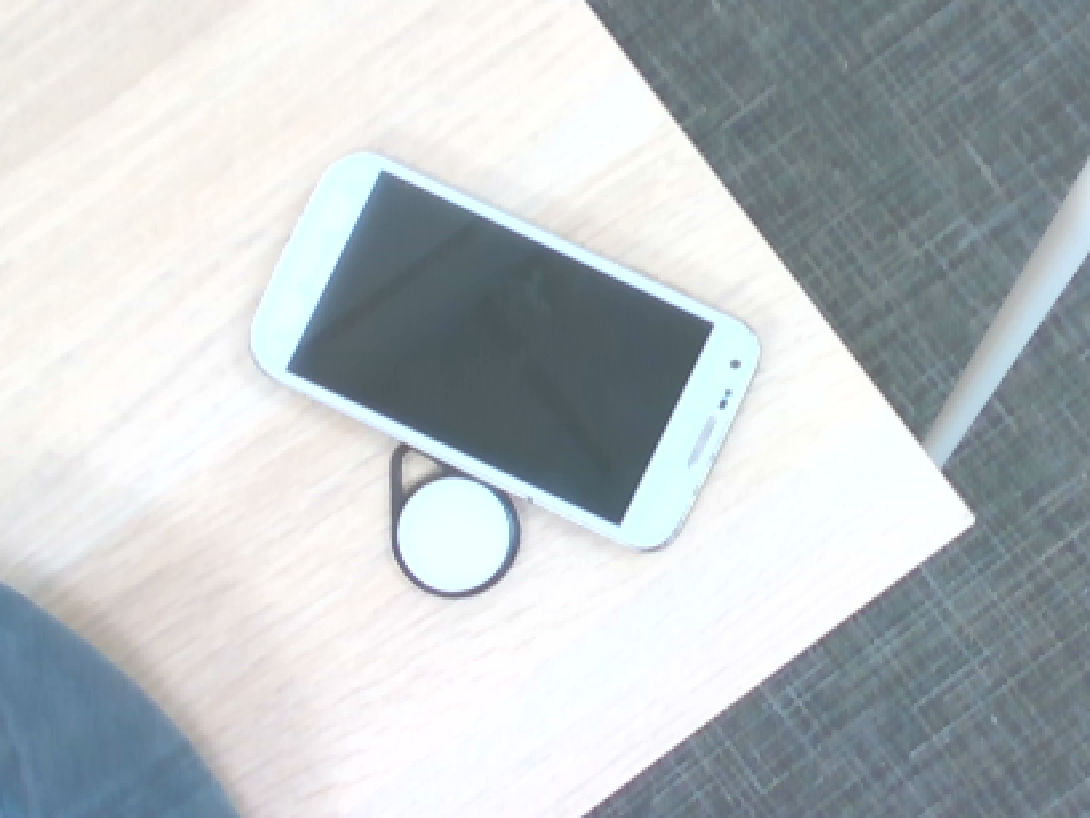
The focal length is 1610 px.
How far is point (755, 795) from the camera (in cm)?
124.6
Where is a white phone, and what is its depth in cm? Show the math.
Pixel: (507, 350)
Edges: (283, 250), (719, 449)
Apparent size = sqrt((719 - 283)^2 + (449 - 250)^2) = 479 px
Real size: about 13.1 cm
Depth = focal length * real size / apparent size = 1610 * 13.1 / 479 = 44.0 cm
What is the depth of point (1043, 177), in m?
1.296
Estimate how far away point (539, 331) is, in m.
0.439
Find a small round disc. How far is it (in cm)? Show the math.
Pixel: (451, 536)
Edges: (394, 508), (509, 563)
Apparent size = sqrt((509 - 394)^2 + (563 - 508)^2) = 127 px
Real size: about 3.5 cm
Depth = focal length * real size / apparent size = 1610 * 3.5 / 127 = 44.4 cm
